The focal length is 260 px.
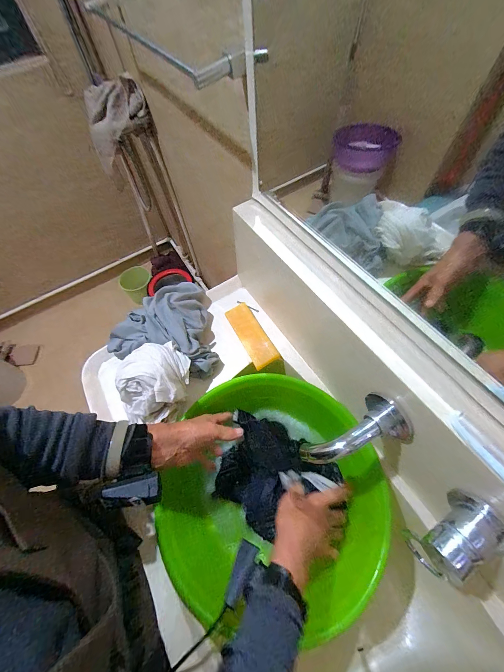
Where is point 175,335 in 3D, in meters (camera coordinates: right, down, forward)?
(-0.150, 0.000, 0.517)

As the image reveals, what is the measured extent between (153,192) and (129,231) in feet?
1.16

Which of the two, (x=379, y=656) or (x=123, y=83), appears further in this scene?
(x=123, y=83)

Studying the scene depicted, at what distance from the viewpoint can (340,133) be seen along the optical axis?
1.51 m

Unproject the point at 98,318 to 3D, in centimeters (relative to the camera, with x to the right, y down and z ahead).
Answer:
(-94.2, -10.9, 163.0)

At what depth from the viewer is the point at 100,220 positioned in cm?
144.1

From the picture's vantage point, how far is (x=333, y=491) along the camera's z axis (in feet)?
1.50

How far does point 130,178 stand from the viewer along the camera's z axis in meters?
1.19

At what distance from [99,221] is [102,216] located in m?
0.04

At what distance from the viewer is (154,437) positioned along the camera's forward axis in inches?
14.84

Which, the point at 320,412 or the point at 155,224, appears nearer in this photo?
the point at 320,412

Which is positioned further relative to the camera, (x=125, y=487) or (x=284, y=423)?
(x=284, y=423)

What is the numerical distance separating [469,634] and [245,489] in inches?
15.58

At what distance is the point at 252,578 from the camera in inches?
13.80

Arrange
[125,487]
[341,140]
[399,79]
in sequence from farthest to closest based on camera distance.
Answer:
[341,140] > [399,79] > [125,487]

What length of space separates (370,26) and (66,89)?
1129mm

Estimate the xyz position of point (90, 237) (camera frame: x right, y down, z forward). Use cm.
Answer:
(-91.3, -55.8, 149.8)

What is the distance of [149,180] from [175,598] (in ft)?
4.62

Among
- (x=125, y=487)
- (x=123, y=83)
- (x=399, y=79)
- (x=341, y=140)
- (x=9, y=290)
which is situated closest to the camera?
(x=125, y=487)

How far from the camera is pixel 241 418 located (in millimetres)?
568

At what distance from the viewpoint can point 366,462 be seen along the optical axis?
18.31 inches

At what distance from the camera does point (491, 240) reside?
507 millimetres

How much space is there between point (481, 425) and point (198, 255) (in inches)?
70.64
